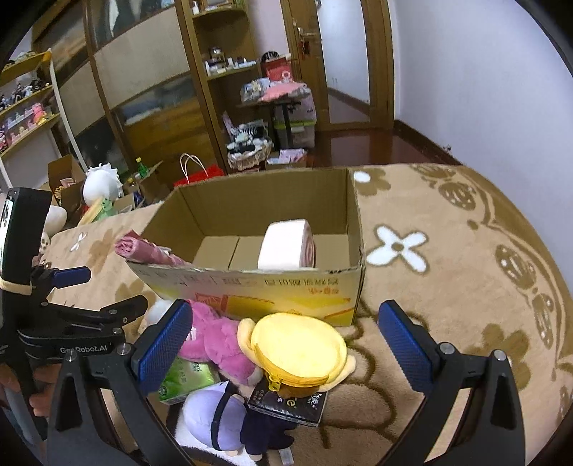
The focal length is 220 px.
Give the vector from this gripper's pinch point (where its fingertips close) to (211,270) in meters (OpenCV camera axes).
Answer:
(-0.059, -0.011, 0.037)

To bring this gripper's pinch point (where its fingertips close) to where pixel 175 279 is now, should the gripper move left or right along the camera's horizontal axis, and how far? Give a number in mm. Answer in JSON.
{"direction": "left", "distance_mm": 108}

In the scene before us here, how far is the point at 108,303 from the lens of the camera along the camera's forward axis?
0.290 meters

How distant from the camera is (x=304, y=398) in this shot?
0.510ft

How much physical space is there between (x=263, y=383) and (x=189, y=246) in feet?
0.773

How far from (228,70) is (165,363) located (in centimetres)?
135.0

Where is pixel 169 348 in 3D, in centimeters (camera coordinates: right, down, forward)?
(-5.0, 4.7, 7.7)

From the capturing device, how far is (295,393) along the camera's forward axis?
14.6cm

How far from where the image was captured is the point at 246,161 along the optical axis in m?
1.205

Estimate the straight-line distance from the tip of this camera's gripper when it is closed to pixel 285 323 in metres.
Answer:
0.073

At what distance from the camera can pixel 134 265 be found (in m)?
0.190

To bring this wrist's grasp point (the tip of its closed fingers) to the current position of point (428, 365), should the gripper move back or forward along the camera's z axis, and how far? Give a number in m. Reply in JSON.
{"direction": "back", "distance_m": 0.073}

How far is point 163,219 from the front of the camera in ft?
0.867

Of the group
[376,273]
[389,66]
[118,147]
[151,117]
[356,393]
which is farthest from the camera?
[389,66]

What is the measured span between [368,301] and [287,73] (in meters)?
1.661

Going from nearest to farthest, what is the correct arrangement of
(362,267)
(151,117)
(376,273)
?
(362,267)
(376,273)
(151,117)

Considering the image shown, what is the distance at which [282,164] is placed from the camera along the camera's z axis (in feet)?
3.984

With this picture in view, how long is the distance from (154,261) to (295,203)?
184mm

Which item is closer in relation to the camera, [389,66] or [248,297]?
[248,297]

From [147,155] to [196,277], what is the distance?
5.140 ft

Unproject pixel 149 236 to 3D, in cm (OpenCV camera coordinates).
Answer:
(-16.9, -0.2, 23.7)

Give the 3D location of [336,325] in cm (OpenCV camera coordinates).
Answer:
(5.5, 9.4, 22.1)

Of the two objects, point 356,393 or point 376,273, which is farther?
point 376,273

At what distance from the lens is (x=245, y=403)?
169 mm

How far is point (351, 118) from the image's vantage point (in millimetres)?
1775

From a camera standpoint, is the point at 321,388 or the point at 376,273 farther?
the point at 376,273

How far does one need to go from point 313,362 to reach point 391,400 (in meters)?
0.099
